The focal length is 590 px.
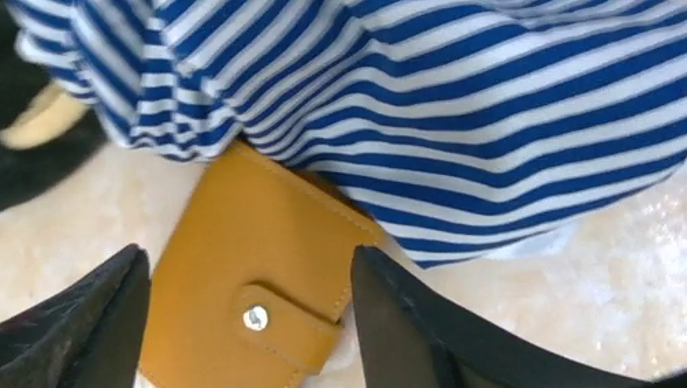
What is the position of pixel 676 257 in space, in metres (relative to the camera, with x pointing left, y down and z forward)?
(-0.105, 0.020, 0.203)

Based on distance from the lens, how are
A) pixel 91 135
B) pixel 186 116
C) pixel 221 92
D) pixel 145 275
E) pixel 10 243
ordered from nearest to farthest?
pixel 145 275
pixel 221 92
pixel 186 116
pixel 91 135
pixel 10 243

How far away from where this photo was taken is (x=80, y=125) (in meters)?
0.241

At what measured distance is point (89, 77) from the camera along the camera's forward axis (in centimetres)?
18.1

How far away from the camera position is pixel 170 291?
0.232 metres

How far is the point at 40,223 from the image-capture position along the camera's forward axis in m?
0.274

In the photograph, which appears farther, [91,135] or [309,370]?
[91,135]

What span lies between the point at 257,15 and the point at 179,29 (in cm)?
2.1

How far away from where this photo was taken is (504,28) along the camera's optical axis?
0.149 meters

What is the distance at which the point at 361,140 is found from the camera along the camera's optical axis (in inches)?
8.04

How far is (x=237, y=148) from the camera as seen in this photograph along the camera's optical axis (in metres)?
0.223

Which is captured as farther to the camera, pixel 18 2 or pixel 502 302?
pixel 502 302

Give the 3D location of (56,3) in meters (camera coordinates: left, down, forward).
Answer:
(0.088, -0.059, 0.170)

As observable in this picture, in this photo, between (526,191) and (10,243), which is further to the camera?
(10,243)

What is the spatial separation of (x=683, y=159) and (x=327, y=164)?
0.106 metres

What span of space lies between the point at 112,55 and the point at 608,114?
0.469 feet

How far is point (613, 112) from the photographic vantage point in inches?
6.08

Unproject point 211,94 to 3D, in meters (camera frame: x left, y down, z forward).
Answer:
(0.041, -0.031, 0.179)

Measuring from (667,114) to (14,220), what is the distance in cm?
27.5

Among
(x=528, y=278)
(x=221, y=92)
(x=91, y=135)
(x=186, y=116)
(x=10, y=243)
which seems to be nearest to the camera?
(x=221, y=92)

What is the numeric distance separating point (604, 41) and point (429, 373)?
10.2 cm

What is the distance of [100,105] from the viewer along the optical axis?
19.1cm
